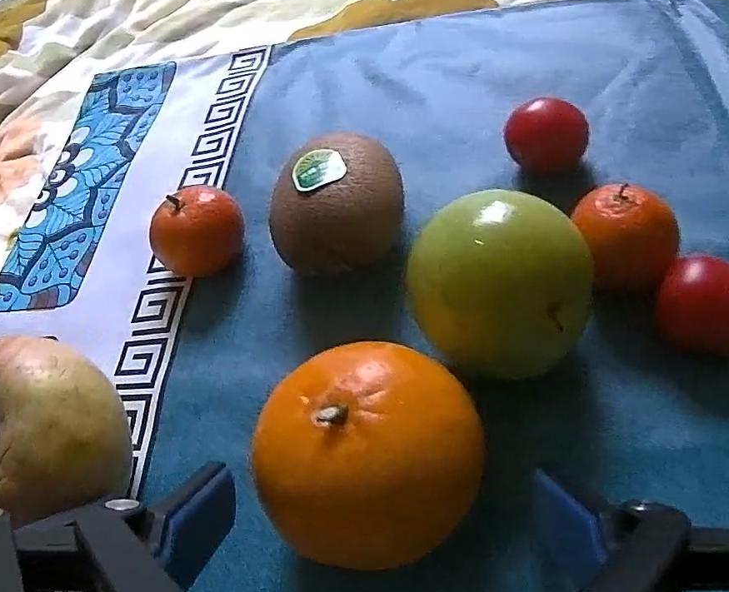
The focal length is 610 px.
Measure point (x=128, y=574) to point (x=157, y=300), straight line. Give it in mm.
190 mm

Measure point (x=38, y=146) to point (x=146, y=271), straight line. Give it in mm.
672 mm

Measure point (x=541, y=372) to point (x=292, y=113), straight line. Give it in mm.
191 mm

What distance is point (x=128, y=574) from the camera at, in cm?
7.1 cm

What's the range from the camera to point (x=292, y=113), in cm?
30.0 cm

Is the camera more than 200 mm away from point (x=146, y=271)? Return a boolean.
True

